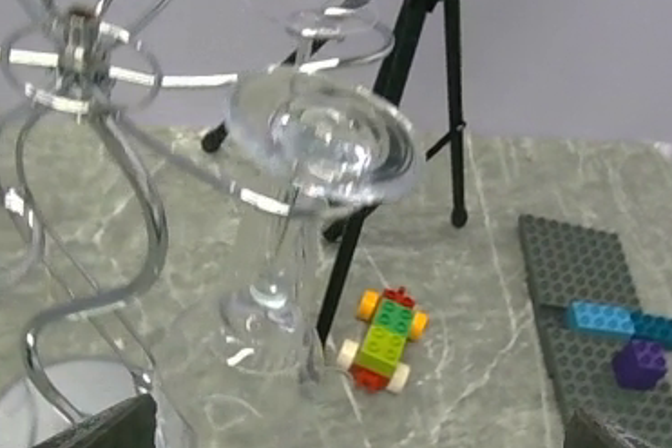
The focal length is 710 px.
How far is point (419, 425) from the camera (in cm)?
61.3
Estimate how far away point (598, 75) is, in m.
0.898
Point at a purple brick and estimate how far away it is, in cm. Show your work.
Location: (640, 363)
Edge pixels: (613, 364), (665, 364)
Size in pixels = 665 - 613 = 52 px
Actual size ~ 4.8 cm
Distance = focal length * actual size / size in pixels = 710 * 4.8 / 52 = 65.5 cm
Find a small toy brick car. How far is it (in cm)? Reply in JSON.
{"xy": [375, 365], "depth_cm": 58.9}
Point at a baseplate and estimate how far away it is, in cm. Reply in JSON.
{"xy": [576, 263], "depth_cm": 78.2}
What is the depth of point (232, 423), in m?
0.558
